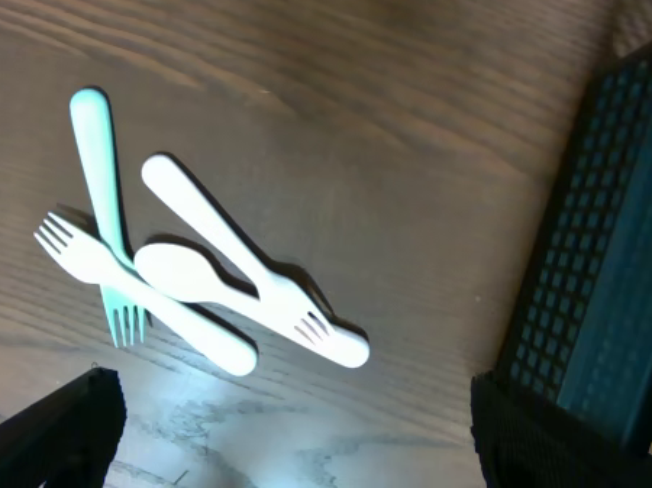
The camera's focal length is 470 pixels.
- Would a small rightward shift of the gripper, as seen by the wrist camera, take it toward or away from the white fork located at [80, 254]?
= away from
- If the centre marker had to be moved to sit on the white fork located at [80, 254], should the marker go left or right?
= left
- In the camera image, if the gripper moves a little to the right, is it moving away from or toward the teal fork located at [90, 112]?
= away from
